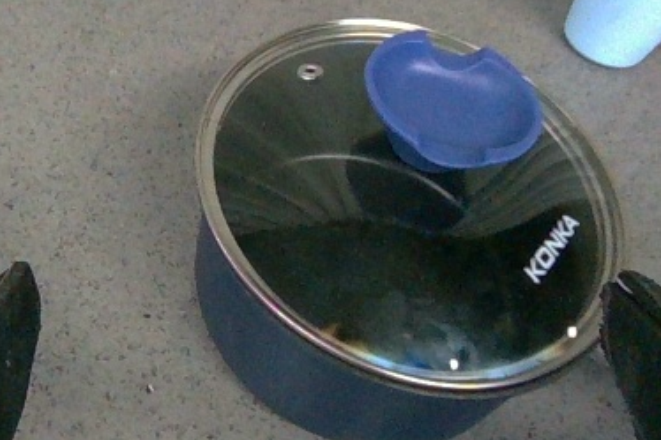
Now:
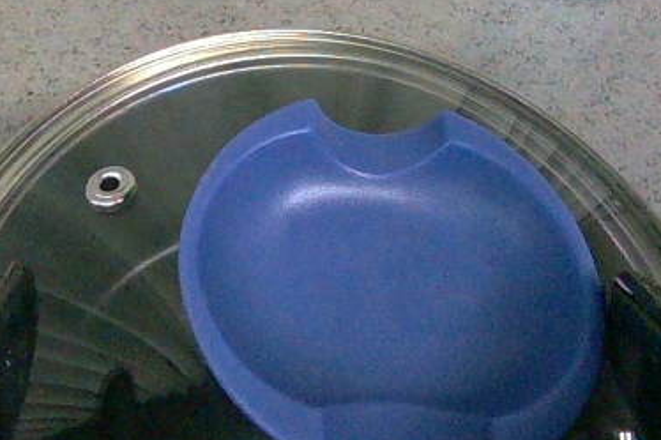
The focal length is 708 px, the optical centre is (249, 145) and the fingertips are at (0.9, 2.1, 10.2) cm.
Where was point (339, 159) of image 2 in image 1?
[434, 59]
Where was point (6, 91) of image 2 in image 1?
[200, 53]
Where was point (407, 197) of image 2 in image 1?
[463, 78]
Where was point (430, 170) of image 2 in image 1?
[474, 70]
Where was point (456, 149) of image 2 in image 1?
[481, 65]
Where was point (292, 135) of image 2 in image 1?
[413, 42]
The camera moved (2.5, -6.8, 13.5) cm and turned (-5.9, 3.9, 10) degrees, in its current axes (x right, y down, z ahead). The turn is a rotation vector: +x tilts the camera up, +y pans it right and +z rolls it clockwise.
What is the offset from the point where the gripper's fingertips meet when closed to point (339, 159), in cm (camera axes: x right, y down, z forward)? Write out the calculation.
Match in image 1: (434, 59)
Lens distortion: small
Corrected for the turn = (434, 59) rotated by (5.9, -3.9, -10) degrees = (363, -41)
Disparity in y = -41 - 159 = -200 px
Pixels from centre = -41 - 145 = -186 px
Depth = (focal length * move down - pixels from centre * move ahead) / disparity = (708 * (-6.8) - (-186) * 13.5) / (-200) = (-4814.4 - (-2511)) / (-200) = -2303.4 / (-200) = 11.5 cm
Right of the camera = (x - centre x) * depth / focal length = (339 - 249) * 11.5 / 708 = 1.5 cm
Down from the camera = (y - centre y) * depth / focal length = (159 - 145) * 11.5 / 708 = 0.2 cm
Offset = (right, down, depth) - fingertips = (1.5, 0.2, 11.5) - (0.9, 2.1, 10.2) = (0.6, -1.9, 1.3) cm
Between the fingers? no
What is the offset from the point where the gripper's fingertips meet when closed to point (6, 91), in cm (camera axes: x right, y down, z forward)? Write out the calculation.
Match in image 1: (200, 53)
Lens distortion: small
Corrected for the turn = (200, 53) rotated by (5.9, -3.9, -10) degrees = (128, -9)
Disparity in x = 128 - 6 = 122 px
Pixels from centre = 128 - 249 = -121 px
Depth = (focal length * move right - pixels from centre * move ahead) / disparity = (708 * 2.5 - (-121) * 13.5) / 122 = (1770 - (-1633.5)) / 122 = 3403.5 / 122 = 27.9 cm
Right of the camera = (x - centre x) * depth / focal length = (6 - 249) * 27.9 / 708 = -9.6 cm
Down from the camera = (y - centre y) * depth / focal length = (91 - 145) * 27.9 / 708 = -2.1 cm
Offset = (right, down, depth) - fingertips = (-9.6, -2.1, 27.9) - (0.9, 2.1, 10.2) = (-10.5, -4.2, 17.7) cm
Between the fingers? no
